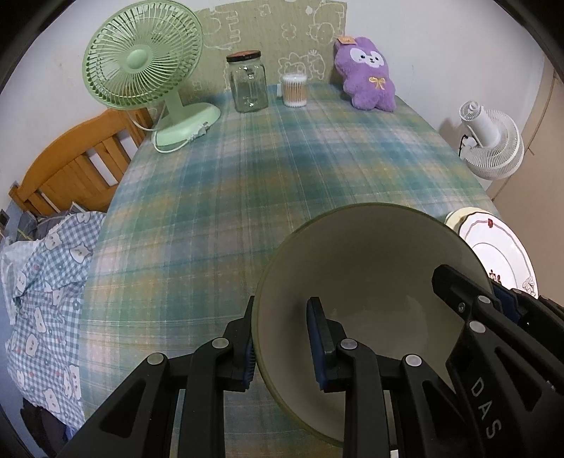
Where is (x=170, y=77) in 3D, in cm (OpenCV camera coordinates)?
(-19.0, -28.0, 24.0)

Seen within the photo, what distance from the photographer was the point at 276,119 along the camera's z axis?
1.270 ft

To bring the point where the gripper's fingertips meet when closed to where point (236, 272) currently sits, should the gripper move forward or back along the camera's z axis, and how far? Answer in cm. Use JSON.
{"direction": "forward", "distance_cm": 9.7}

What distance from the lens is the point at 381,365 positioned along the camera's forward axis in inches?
2.64

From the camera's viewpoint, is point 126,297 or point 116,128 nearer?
point 126,297

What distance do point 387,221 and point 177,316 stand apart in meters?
0.217

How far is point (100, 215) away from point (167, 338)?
0.734 metres

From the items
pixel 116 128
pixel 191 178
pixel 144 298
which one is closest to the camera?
pixel 144 298

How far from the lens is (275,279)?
107 mm

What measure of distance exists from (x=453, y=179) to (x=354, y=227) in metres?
0.325

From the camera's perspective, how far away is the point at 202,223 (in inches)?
10.36

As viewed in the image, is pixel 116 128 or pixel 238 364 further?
pixel 116 128

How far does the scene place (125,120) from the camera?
414 millimetres

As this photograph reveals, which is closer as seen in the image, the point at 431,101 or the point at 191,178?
the point at 191,178

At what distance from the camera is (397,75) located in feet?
1.427

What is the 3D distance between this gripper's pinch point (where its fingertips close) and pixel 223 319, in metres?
0.102

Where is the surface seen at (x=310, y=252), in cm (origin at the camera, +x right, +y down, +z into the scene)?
(1.5, 0.3, 12.4)

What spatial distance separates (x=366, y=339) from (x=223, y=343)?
10.5 cm

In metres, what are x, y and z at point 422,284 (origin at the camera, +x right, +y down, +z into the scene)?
(0.093, 0.026, 0.123)

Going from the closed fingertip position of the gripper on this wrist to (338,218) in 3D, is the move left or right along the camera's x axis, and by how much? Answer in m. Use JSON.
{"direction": "right", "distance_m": 0.032}

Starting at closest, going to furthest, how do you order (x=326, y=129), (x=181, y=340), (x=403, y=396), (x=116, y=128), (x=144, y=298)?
(x=403, y=396) → (x=181, y=340) → (x=144, y=298) → (x=326, y=129) → (x=116, y=128)

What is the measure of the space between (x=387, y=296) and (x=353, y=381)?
0.094m

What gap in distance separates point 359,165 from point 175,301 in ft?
1.023

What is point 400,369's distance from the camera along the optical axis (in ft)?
0.203

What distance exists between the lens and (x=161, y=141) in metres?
0.375

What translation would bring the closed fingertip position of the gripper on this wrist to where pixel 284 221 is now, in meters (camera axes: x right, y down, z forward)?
(0.000, -0.065, 0.127)

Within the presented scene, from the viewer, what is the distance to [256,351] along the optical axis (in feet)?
0.264
